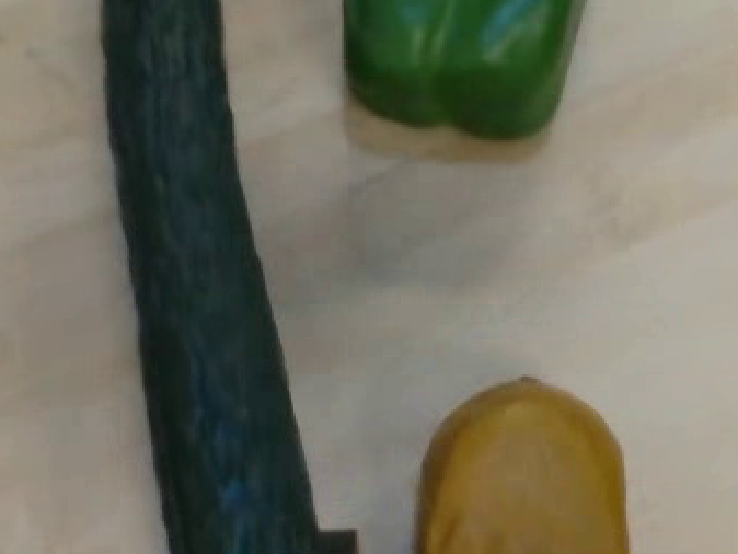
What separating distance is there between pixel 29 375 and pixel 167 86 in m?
0.093

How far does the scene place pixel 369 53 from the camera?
1.125 ft

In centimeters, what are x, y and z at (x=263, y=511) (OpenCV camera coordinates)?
(-2.6, 5.8, 32.6)

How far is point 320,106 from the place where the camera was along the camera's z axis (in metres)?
0.400

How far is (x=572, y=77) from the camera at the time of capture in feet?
1.292

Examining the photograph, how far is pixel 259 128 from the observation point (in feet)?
1.313

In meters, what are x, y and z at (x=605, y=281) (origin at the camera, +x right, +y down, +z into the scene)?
(0.067, 0.001, 0.374)

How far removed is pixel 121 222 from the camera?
39.5 centimetres

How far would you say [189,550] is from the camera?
0.324 m

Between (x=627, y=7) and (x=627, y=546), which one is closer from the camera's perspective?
(x=627, y=546)

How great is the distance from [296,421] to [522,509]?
0.090 metres

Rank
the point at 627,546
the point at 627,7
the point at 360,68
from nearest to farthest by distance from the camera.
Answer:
the point at 627,546 < the point at 360,68 < the point at 627,7

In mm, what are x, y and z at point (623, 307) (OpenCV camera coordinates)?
(72, 9, 371)

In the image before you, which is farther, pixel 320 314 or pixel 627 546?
pixel 320 314

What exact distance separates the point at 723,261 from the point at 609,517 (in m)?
0.102

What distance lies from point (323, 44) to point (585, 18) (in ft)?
0.260

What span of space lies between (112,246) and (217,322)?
0.066m

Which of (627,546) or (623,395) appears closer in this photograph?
(627,546)

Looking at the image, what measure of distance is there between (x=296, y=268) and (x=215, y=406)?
0.066m

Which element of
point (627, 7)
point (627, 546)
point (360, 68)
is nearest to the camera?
point (627, 546)

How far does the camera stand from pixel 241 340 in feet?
1.119

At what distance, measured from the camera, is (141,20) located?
370mm

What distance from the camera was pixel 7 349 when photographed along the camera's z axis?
38.6cm
